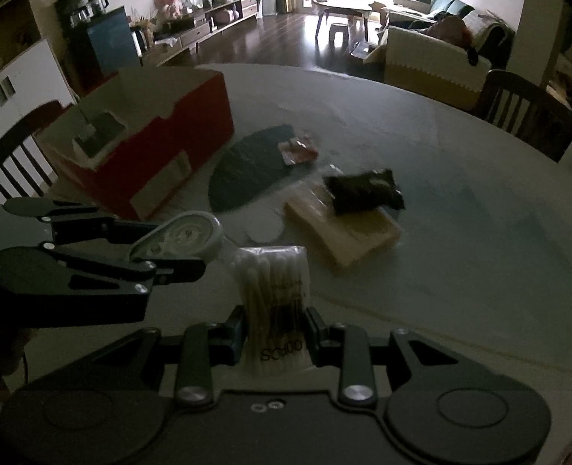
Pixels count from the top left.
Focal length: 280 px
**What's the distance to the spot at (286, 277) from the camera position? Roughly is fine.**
Approximately 5 inches

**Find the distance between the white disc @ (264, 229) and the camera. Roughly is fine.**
Approximately 11 inches

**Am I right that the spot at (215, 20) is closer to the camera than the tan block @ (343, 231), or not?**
No

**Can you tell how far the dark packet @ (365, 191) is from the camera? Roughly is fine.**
Approximately 10 inches

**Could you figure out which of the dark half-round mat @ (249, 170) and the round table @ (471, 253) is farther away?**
The dark half-round mat

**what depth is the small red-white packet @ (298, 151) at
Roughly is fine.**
Approximately 13 inches

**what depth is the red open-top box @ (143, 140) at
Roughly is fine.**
Approximately 10 inches

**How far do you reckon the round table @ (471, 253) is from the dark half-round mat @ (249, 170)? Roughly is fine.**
Approximately 12 inches

